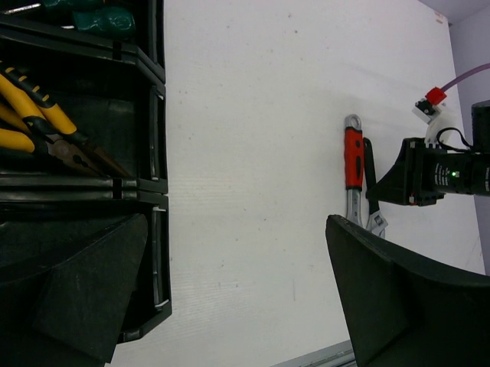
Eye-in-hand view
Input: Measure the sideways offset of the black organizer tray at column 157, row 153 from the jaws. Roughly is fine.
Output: 9 centimeters to the left
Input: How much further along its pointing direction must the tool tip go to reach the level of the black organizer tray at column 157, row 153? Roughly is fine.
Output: around 14 centimeters
